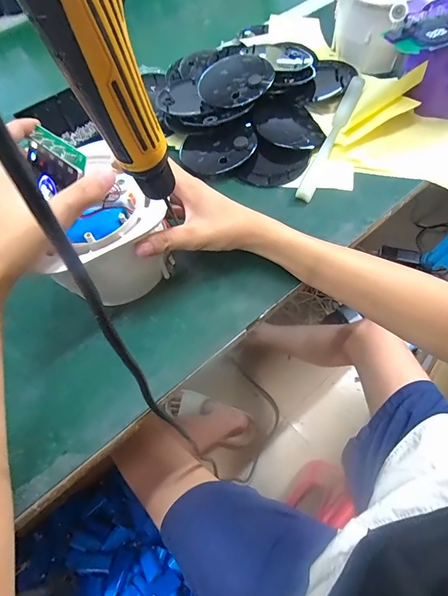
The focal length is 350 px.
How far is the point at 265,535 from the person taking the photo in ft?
1.494

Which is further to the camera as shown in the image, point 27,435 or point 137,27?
point 137,27

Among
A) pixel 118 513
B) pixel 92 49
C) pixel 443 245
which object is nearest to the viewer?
pixel 92 49

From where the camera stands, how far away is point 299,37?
1.818ft

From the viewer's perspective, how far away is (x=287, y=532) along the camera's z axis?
462 millimetres

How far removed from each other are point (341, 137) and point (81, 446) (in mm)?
452

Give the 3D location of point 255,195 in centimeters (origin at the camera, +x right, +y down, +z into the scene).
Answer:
(3.9, -12.7, 43.4)

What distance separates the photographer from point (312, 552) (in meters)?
0.445

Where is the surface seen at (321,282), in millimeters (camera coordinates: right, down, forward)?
(95, -15, 340)

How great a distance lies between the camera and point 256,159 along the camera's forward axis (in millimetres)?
472

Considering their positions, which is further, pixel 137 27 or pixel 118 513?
pixel 137 27

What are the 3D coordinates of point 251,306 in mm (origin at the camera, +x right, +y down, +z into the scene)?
(28, 9, 350)

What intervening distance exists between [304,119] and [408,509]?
0.528 metres

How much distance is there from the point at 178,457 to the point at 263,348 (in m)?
0.602

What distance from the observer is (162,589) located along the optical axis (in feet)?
2.225

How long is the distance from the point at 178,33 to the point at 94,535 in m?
1.282

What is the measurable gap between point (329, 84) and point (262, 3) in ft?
2.342

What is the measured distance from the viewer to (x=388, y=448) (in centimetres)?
52.0

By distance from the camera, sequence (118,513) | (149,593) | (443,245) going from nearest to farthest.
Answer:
(149,593) → (118,513) → (443,245)

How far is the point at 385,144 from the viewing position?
0.445m

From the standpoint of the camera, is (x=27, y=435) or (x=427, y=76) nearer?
(x=27, y=435)

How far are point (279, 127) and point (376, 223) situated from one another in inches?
7.34

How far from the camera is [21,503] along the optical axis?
282 mm
